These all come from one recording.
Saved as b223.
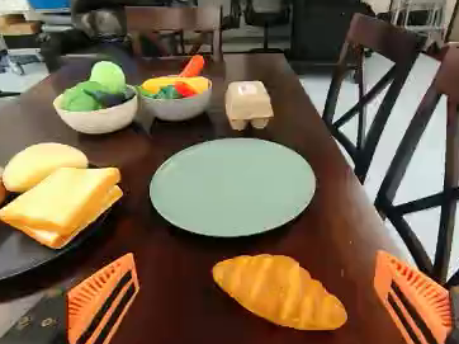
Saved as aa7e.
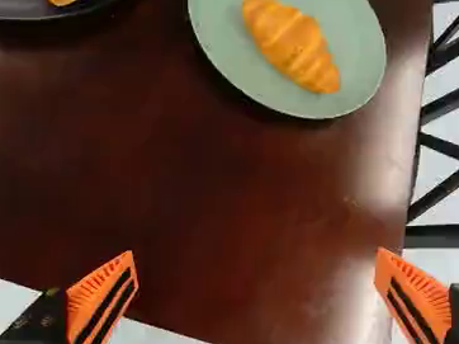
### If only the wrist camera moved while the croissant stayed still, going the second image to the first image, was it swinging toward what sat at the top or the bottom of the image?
The top

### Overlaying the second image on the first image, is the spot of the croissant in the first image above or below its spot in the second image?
Below

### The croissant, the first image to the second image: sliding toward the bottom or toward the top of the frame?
Toward the top

